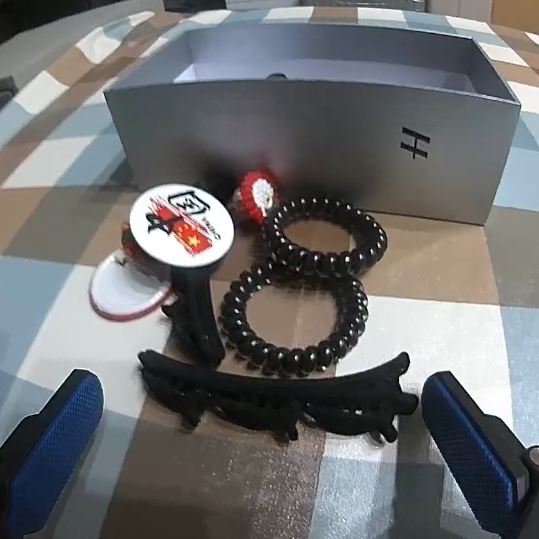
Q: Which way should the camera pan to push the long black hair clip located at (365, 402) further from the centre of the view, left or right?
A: left
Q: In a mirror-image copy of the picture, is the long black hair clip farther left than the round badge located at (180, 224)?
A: yes
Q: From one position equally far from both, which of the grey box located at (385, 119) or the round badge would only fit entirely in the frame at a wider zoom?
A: the grey box
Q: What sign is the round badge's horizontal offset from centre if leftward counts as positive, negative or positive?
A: positive
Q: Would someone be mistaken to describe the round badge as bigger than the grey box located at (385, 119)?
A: yes
